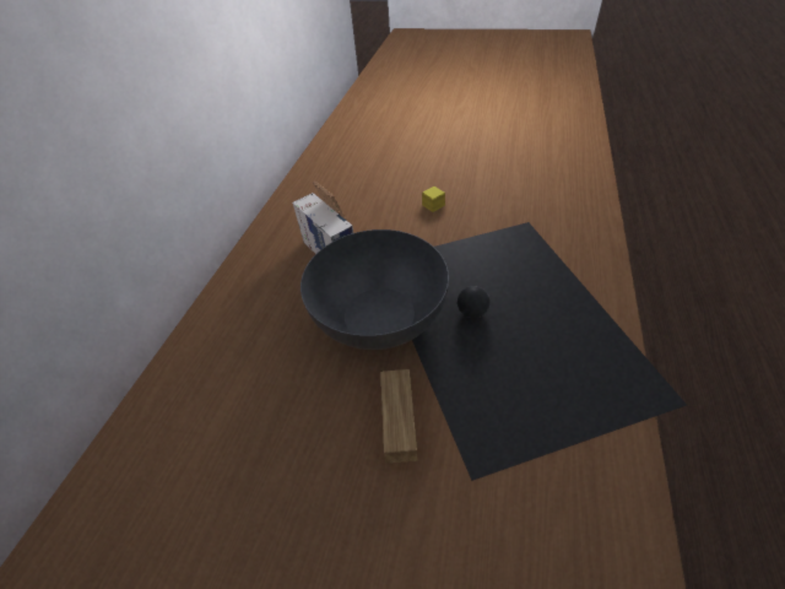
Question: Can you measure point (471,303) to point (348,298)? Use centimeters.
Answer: 15.9 centimeters

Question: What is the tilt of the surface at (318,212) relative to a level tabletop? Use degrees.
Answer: 0°

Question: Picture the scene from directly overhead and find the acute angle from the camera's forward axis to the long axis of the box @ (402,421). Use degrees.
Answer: 1°

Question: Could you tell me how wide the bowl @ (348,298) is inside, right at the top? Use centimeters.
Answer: 16.8 centimeters

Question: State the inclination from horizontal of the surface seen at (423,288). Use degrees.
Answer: 45°

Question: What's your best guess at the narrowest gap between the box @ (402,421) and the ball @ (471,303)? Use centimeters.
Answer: 10.6 centimeters

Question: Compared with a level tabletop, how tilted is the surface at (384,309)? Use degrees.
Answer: 0°

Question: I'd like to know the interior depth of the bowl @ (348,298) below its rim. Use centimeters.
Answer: 6.7 centimeters

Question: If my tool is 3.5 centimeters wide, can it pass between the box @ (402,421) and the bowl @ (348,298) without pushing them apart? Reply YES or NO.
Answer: NO

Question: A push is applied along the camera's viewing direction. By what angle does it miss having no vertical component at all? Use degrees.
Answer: 47°

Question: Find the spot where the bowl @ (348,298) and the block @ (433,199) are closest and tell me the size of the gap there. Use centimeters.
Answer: 14.5 centimeters

